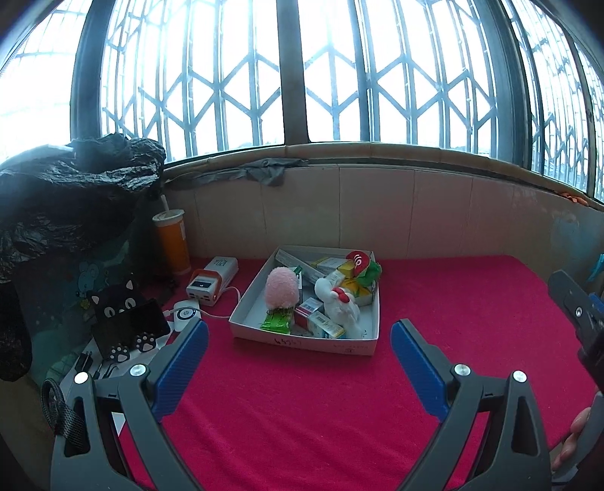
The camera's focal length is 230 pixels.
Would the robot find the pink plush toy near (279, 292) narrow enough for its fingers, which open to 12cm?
Yes

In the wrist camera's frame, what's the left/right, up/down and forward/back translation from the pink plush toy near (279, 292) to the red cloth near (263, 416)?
1.6cm left; 15.5cm down; 13.3cm back

